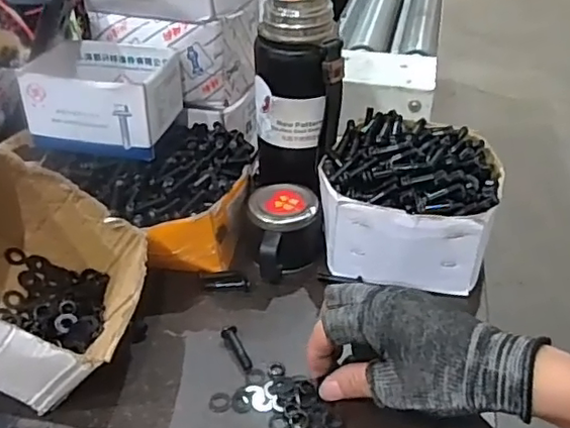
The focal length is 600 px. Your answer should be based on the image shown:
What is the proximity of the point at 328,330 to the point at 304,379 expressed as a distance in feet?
0.18

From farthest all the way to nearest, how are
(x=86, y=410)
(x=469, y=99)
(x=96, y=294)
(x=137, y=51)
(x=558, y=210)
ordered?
(x=469, y=99)
(x=558, y=210)
(x=137, y=51)
(x=96, y=294)
(x=86, y=410)

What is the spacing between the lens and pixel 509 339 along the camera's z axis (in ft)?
1.18

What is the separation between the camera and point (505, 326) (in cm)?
140.2

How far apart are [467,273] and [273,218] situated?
0.17 metres

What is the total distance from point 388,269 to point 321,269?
0.214ft

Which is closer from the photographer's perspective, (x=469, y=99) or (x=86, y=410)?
(x=86, y=410)

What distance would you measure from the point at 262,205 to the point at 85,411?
0.21 meters

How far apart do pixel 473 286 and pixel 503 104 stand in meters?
1.97

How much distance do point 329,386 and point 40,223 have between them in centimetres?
26.1

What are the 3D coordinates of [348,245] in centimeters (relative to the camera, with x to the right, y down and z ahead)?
(5.2, 2.6, 49.8)

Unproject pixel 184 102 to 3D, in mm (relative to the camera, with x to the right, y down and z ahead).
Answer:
(-98, -108, 582)

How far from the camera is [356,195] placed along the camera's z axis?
0.49 metres

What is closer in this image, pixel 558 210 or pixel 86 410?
pixel 86 410

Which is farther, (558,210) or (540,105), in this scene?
(540,105)

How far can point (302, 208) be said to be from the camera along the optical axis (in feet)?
1.69

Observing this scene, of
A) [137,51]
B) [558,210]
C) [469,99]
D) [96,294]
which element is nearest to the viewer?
[96,294]

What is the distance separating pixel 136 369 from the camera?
1.451 feet

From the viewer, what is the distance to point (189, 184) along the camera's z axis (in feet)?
1.67

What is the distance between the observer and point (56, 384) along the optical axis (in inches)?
15.16

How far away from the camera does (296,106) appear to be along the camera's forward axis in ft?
1.73

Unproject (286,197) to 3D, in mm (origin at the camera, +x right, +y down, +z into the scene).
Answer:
(1, -15, 524)

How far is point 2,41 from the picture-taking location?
0.64 metres
